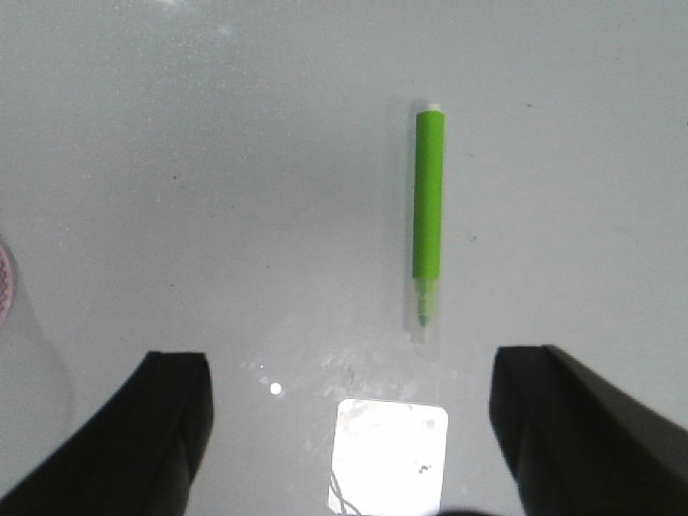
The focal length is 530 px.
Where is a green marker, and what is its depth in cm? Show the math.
Position in the image: (427, 195)
Edge pixels: (424, 327), (430, 106)
Size in pixels = sqrt((430 - 424)^2 + (327 - 106)^2) = 221 px
Physical size ≈ 12.3 cm
Depth = focal length * physical size / size in pixels = 530 * 12.3 / 221 = 29.5 cm
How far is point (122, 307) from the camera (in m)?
0.288
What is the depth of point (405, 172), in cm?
30.2
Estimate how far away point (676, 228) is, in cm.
31.1
